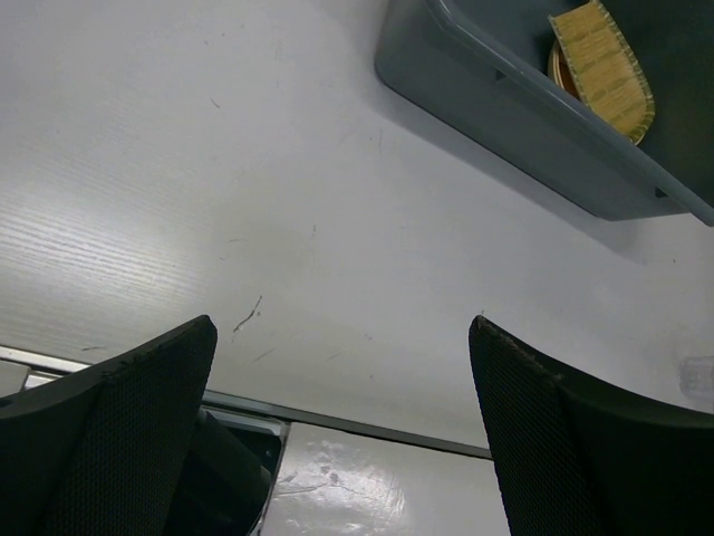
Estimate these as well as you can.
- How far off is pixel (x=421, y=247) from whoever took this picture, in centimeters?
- 48.7 centimeters
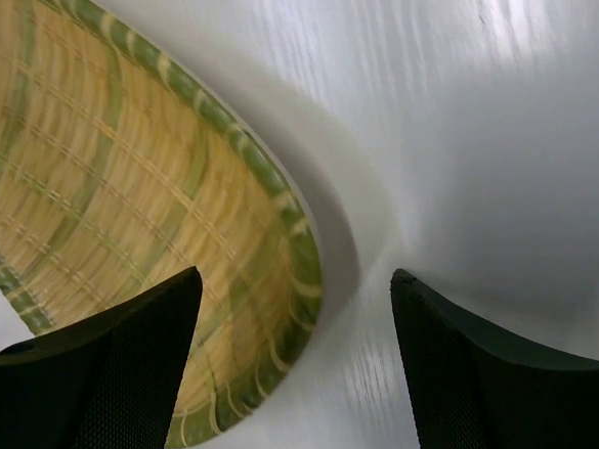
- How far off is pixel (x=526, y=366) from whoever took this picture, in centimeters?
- 6.0 centimeters
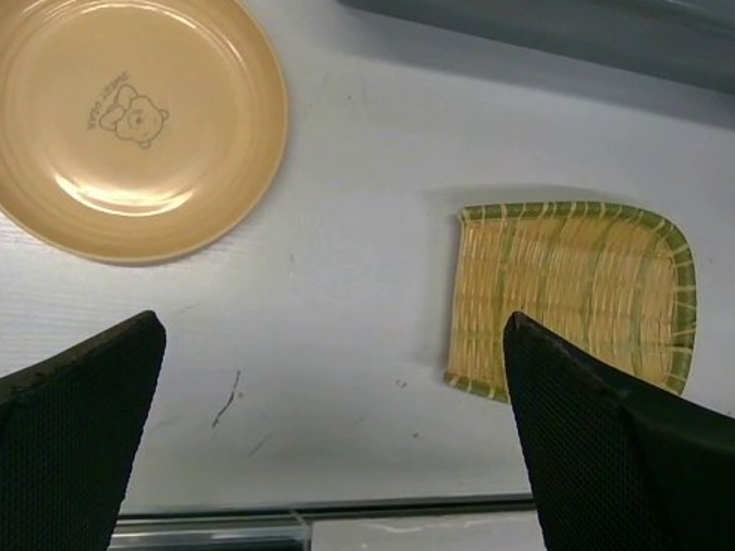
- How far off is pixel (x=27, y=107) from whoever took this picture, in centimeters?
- 35.3 centimeters
